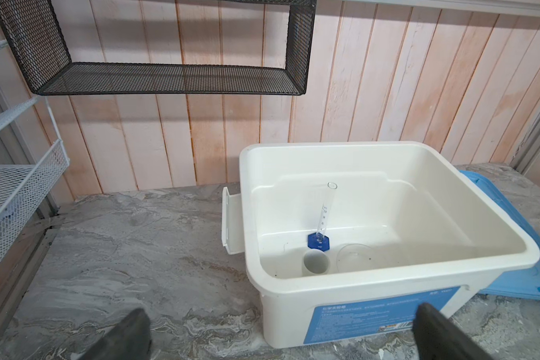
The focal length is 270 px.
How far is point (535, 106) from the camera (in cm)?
70.9
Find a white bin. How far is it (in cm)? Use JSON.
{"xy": [436, 240], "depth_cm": 42.6}
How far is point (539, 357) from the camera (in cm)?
37.4
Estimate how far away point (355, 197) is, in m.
0.493
